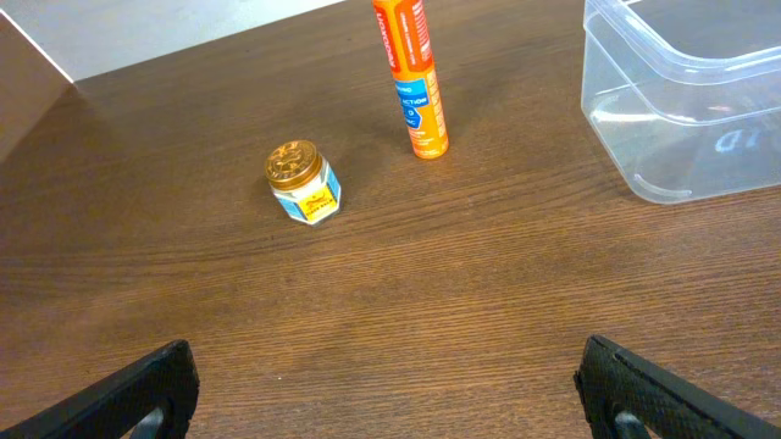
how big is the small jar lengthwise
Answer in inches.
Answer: 2.3 inches
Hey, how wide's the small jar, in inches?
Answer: 1.6 inches
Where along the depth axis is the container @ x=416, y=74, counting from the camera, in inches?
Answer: 9.9 inches
